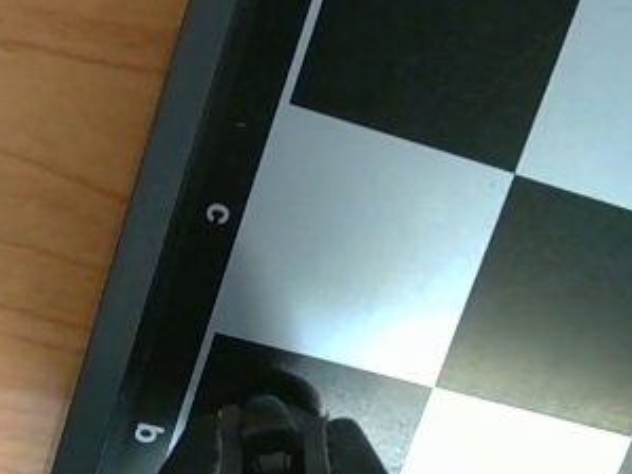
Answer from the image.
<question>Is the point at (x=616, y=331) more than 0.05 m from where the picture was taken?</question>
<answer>yep</answer>
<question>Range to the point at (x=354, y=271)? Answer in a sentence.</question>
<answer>The point at (x=354, y=271) appears at a camera distance of 0.111 m.</answer>
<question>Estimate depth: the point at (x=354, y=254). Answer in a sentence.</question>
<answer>The z-distance from the camera to the point at (x=354, y=254) is 0.110 m.</answer>
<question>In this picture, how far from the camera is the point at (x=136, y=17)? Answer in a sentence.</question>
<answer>The point at (x=136, y=17) appears at a camera distance of 0.112 m.</answer>
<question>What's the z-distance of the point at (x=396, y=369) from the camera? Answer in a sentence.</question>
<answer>From where the picture was taken, the point at (x=396, y=369) is about 0.116 m away.</answer>
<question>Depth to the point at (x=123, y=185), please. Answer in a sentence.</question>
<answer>The picture puts the point at (x=123, y=185) at a depth of 0.119 m.</answer>
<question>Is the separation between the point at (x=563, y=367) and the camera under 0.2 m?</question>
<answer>yep</answer>
